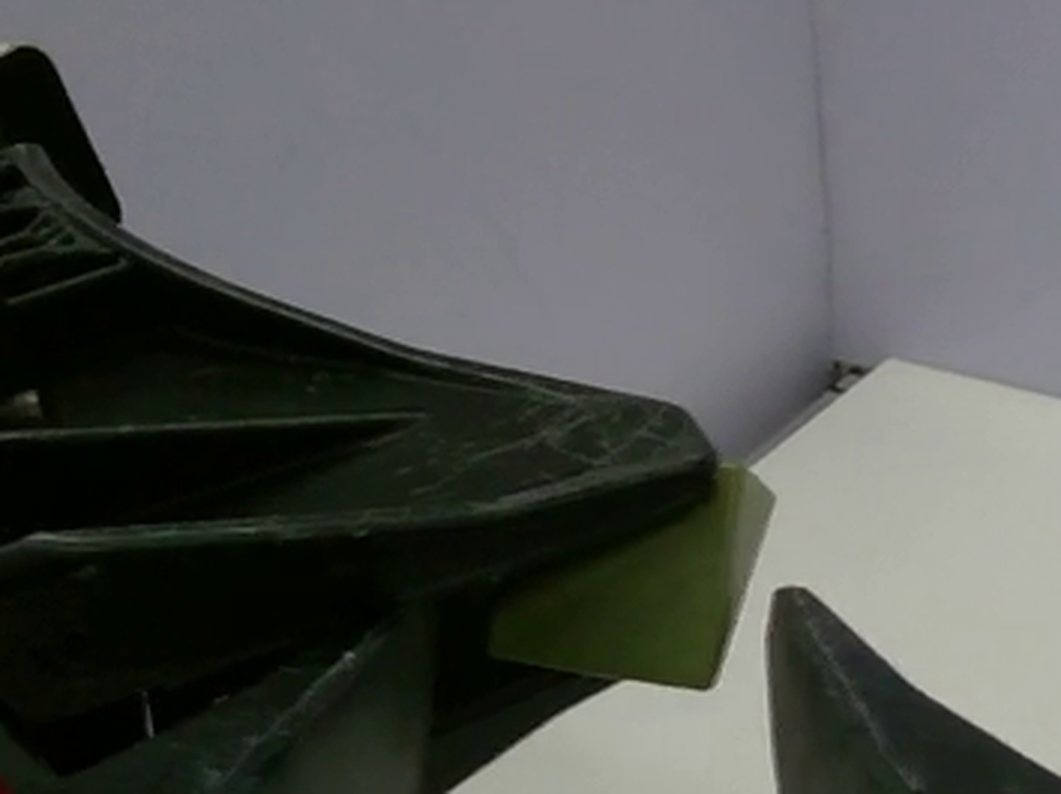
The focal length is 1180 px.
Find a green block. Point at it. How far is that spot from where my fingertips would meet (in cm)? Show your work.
Where the fingertips would meet: at (594, 619), depth ≈ 14.9 cm
Green block: at (651, 609), depth ≈ 14.0 cm
Forward = object depth − fingertip depth = 14.0 − 14.9 = -0.9 cm
Right of the fingertips ≈ 0.7 cm
Down from the fingertips ≈ -0.2 cm
Total distance = √(forward² + right² + down²) = √((-0.9)² + 0.7² + (-0.2)²) = 1.2 cm
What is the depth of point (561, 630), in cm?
14.3
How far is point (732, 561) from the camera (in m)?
0.138
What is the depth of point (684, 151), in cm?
76.8
